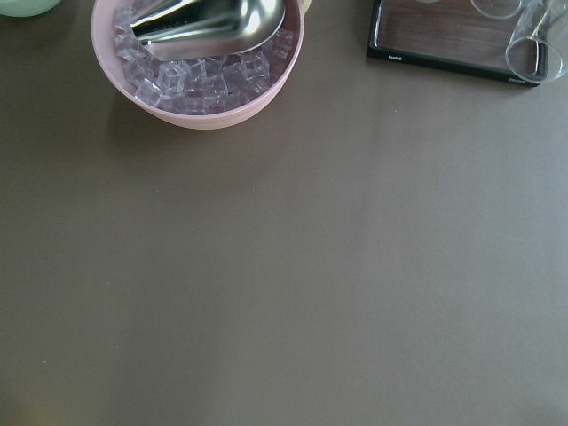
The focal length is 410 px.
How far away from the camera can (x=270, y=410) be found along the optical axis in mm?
402

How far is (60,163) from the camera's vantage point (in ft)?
1.47

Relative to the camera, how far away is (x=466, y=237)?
0.45 meters

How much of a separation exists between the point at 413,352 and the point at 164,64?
384 mm

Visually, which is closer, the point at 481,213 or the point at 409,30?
the point at 481,213

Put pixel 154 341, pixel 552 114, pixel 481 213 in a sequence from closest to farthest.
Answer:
pixel 154 341, pixel 481 213, pixel 552 114

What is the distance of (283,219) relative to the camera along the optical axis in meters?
0.44

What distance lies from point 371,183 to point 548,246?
0.671ft

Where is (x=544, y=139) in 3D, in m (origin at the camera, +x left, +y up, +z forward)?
(-0.302, 0.084, 0.477)

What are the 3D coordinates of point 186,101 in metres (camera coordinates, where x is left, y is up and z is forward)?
(0.097, 0.109, 0.406)

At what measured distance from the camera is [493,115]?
0.48 metres

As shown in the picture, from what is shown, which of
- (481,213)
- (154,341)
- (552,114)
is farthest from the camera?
(552,114)

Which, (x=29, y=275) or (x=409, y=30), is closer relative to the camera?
(x=29, y=275)

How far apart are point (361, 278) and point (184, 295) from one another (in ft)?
0.61

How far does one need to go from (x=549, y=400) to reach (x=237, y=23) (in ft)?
1.59

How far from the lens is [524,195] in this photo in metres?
0.46

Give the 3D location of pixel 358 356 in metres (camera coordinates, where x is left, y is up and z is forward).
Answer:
(-0.074, -0.147, 0.416)

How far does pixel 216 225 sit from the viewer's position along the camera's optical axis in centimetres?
44.0

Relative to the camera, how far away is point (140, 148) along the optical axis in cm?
45.6

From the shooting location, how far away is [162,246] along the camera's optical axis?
17.05 inches

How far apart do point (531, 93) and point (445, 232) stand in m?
0.21

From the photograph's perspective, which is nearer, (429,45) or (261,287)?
(261,287)

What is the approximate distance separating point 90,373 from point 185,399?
0.10m
